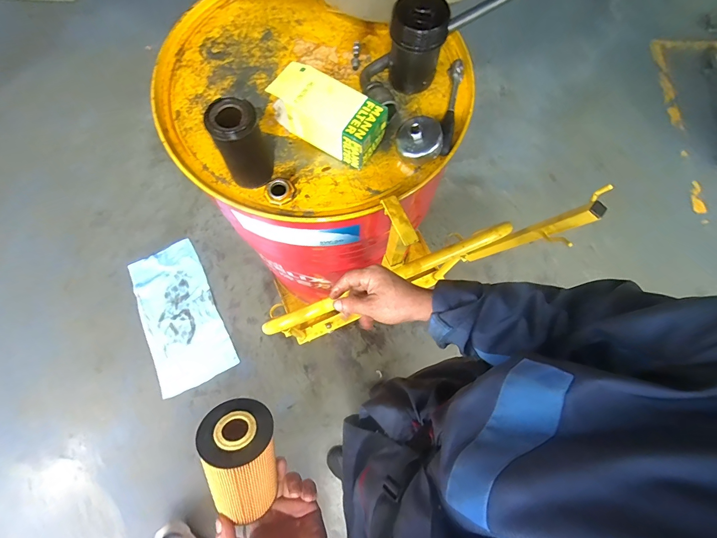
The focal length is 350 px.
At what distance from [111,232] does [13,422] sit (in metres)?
0.840

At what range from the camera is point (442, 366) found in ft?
1.721

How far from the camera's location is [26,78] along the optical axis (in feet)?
5.588

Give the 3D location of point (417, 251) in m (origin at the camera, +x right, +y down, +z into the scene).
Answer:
(0.244, -0.071, 1.426)

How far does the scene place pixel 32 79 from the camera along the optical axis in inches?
66.85

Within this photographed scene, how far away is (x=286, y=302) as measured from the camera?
1.351m

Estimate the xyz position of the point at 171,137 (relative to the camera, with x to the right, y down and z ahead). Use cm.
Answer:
(-32.2, -22.6, 59.6)

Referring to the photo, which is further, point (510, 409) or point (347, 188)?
point (347, 188)

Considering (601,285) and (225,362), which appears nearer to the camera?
(601,285)

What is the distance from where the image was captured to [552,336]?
39.6 centimetres

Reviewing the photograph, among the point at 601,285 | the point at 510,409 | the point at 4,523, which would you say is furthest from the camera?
the point at 4,523

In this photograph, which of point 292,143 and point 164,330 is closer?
point 292,143

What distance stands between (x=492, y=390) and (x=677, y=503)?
14.3 centimetres

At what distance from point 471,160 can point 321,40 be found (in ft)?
3.590

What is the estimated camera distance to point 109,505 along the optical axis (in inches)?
50.42

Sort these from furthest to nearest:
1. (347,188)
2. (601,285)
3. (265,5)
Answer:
(265,5) > (347,188) > (601,285)

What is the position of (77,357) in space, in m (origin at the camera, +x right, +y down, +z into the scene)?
(-1.106, 0.351, 1.364)

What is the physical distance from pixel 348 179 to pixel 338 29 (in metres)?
0.330

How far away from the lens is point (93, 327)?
1.406 m

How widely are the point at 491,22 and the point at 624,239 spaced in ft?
3.969

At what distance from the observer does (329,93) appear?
1.757ft

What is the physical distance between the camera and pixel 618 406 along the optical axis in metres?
0.221

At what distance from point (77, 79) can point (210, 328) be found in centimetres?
144.5
